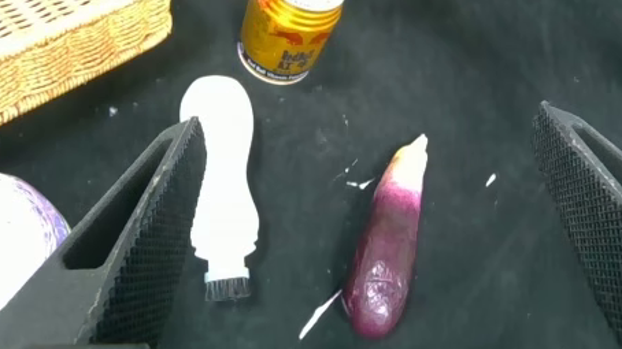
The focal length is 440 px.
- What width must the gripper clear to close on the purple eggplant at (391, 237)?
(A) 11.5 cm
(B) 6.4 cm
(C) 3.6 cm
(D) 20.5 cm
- (C) 3.6 cm
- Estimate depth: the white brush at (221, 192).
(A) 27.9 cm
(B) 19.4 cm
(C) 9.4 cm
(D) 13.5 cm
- (A) 27.9 cm
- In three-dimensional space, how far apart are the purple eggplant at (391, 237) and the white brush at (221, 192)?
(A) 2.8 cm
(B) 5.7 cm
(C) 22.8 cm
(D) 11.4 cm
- (D) 11.4 cm
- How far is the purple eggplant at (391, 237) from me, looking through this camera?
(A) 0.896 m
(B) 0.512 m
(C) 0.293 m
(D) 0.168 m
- (C) 0.293 m
